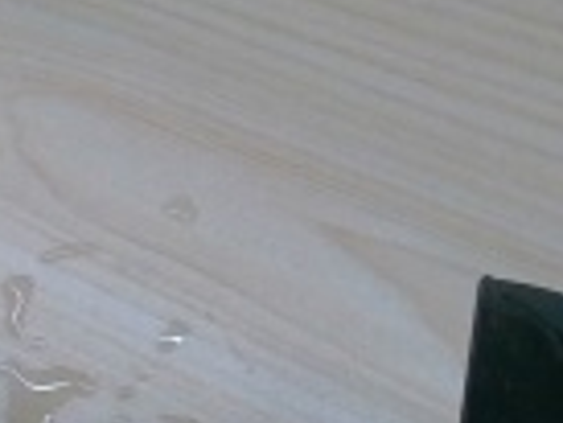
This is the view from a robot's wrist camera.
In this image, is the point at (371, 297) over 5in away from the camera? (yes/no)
Yes
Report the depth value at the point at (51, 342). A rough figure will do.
~6in
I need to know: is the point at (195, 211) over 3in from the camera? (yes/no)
Yes
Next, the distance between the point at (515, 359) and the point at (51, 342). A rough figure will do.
~3in
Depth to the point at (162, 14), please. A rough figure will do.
~8in
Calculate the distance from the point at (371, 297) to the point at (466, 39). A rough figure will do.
~3in
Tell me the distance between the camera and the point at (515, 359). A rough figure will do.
~4in
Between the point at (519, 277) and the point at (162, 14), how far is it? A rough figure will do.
~4in
